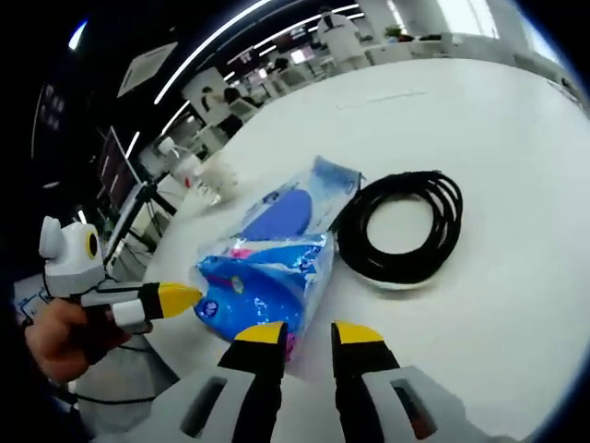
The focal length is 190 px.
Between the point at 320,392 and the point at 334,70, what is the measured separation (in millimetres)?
3107

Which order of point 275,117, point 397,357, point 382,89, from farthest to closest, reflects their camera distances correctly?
point 275,117
point 382,89
point 397,357

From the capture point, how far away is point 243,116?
2454mm

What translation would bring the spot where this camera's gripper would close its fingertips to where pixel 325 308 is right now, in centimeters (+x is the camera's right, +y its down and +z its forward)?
(0.7, 0.8, 2.0)

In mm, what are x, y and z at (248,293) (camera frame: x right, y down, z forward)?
(-47, 54, 157)

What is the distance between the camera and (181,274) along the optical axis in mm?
292

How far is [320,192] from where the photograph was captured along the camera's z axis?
0.222 meters

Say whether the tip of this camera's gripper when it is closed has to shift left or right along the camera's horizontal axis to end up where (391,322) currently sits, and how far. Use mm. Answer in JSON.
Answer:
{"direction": "right", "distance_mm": 51}

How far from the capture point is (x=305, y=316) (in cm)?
12.5

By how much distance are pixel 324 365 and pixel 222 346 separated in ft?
0.373

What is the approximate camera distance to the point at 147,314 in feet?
0.388

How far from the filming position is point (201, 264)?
17.6cm

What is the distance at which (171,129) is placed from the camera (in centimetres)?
373.9

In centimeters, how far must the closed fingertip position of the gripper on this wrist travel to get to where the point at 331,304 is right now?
2.4

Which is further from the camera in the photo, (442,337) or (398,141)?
(398,141)

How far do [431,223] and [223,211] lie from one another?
0.326m

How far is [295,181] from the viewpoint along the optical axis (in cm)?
26.1

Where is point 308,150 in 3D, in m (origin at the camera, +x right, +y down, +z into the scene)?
(0.009, -0.139, 0.322)

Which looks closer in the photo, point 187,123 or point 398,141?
point 398,141

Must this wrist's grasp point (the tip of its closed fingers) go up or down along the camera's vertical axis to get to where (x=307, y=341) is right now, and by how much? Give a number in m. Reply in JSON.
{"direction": "down", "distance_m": 0.033}

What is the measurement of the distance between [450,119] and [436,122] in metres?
0.029

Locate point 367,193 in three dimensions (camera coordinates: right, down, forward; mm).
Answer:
(62, -36, 180)

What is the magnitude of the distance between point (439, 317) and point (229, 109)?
340.0 cm

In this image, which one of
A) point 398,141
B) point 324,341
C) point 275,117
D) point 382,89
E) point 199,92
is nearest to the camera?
point 324,341

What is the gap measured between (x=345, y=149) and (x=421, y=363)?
281 millimetres

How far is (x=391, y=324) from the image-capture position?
116 mm

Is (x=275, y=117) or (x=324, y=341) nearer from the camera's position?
(x=324, y=341)
